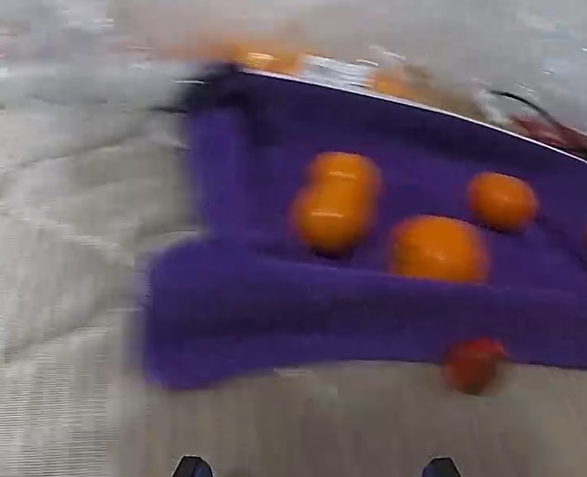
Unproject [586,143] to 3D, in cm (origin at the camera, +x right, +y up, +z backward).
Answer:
(30.8, 11.7, -45.7)

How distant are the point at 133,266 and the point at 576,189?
0.361 m

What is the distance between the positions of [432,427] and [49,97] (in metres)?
0.322

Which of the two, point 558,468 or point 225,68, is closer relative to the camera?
point 558,468

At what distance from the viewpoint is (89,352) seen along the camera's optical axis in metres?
0.162

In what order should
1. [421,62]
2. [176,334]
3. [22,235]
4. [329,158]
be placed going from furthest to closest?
[421,62], [329,158], [22,235], [176,334]

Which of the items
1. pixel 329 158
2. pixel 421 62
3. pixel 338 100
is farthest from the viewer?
pixel 421 62

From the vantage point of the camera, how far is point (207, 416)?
5.96 inches

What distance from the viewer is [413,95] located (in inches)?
16.22

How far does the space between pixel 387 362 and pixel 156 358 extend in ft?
0.297

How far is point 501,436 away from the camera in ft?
0.554

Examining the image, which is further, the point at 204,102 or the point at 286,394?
the point at 204,102

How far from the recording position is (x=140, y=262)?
0.207 meters

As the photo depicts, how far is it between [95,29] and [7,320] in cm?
24.5

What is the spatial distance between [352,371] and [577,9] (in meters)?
0.577

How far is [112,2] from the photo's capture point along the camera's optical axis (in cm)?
33.6

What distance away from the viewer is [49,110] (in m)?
0.312

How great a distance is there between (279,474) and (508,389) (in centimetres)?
11.2

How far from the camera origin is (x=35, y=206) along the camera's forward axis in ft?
0.738

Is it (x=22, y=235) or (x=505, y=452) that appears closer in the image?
(x=505, y=452)

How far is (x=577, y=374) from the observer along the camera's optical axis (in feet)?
0.692

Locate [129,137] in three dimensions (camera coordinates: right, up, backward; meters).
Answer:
(-0.104, 0.068, -0.299)

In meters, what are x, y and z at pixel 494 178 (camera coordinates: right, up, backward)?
(0.126, 0.042, -0.293)
